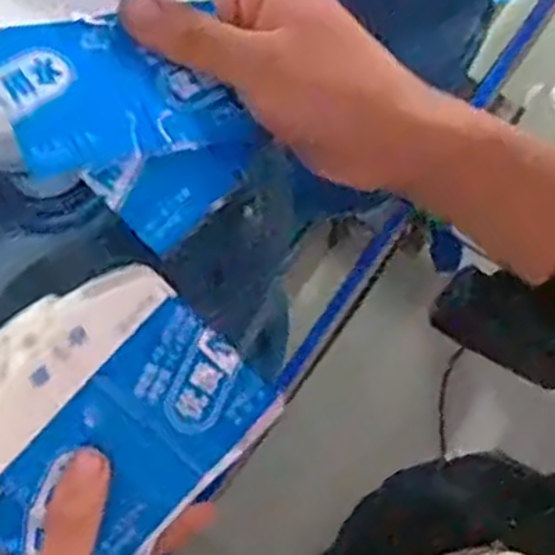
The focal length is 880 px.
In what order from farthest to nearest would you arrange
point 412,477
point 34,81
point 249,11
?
point 412,477, point 249,11, point 34,81

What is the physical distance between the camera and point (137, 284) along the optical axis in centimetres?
35.0

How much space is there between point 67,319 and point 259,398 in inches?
3.34

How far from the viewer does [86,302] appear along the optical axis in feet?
1.134

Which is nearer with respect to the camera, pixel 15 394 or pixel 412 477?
pixel 15 394

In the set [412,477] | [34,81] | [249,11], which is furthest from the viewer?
[412,477]

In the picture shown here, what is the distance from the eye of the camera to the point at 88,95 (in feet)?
1.126

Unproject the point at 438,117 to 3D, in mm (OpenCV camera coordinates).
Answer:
(67, -66, 363)

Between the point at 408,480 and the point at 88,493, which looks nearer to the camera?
the point at 88,493

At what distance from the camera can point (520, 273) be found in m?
0.403

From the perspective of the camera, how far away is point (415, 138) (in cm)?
36.7

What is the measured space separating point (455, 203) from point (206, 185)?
0.112 m

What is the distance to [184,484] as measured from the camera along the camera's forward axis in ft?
1.189

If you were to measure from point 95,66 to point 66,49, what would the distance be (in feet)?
0.042

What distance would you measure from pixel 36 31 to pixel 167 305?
0.118 m

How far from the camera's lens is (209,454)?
361 mm

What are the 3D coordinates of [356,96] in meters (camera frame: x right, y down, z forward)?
(0.033, -0.075, 0.362)

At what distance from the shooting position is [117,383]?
0.353 meters

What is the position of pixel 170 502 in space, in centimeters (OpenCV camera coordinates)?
(-4.4, 9.3, 36.3)

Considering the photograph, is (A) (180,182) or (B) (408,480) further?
(B) (408,480)

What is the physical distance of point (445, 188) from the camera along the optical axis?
38.0 centimetres

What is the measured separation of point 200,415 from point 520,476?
0.340 m

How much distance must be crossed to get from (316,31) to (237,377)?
0.479 feet
